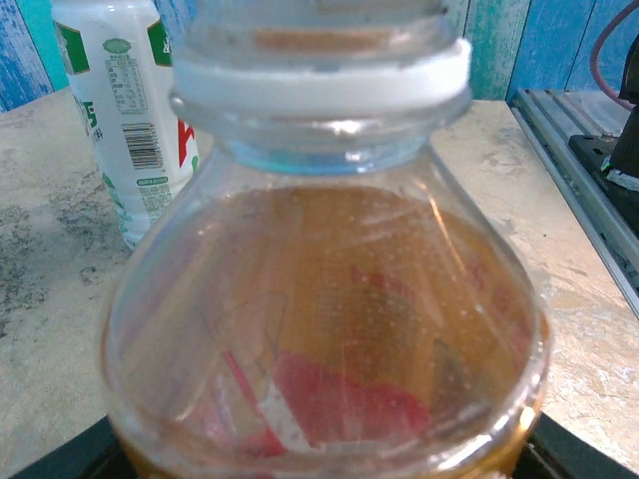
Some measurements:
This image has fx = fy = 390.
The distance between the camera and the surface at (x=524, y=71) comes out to fifty-nine centimetres.
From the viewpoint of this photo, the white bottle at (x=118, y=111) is twenty-two centimetres away.
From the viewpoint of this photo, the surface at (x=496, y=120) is forty-nine centimetres away.
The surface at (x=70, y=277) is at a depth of twenty-seven centimetres.
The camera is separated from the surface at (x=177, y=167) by twenty-five centimetres.
